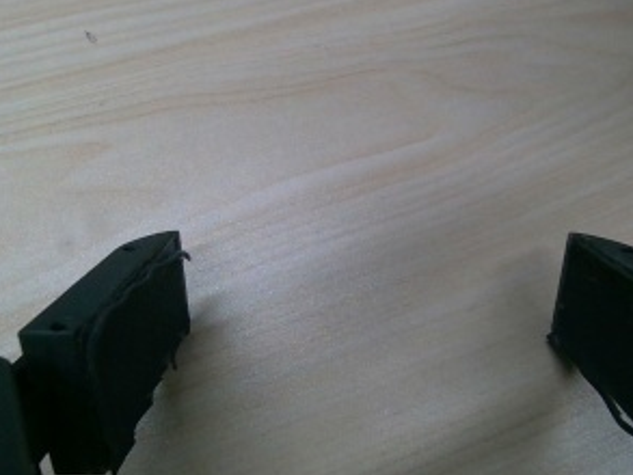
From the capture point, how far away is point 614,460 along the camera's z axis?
89 millimetres

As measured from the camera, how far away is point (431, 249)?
0.112m

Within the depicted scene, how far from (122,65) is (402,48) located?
86 mm

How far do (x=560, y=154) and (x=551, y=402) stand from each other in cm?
6.6

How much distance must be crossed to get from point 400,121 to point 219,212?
56 mm

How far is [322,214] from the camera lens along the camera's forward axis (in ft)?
0.387

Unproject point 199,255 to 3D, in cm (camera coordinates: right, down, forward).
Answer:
(-2.8, 0.4, 11.4)

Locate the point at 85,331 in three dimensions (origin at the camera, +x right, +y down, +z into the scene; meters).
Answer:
(-0.030, 0.012, 0.061)

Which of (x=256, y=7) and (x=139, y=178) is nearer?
(x=139, y=178)

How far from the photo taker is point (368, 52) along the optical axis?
14.4 centimetres

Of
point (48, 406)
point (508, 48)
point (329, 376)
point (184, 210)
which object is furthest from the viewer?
point (508, 48)

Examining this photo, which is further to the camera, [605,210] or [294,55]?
[294,55]

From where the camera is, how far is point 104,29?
0.153 meters

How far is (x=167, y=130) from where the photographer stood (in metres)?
0.132

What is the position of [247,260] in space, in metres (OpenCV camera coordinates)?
(-0.016, 0.005, 0.113)

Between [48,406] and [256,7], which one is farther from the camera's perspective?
[256,7]

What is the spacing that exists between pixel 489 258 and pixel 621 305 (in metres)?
0.039

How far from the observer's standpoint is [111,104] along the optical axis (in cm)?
13.7

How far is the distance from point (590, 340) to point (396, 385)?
0.126 ft

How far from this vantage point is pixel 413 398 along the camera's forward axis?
3.80 inches

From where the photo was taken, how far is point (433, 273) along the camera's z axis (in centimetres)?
10.9

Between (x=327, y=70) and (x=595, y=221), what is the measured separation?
0.280 feet

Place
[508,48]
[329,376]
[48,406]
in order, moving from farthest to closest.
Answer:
[508,48] → [329,376] → [48,406]
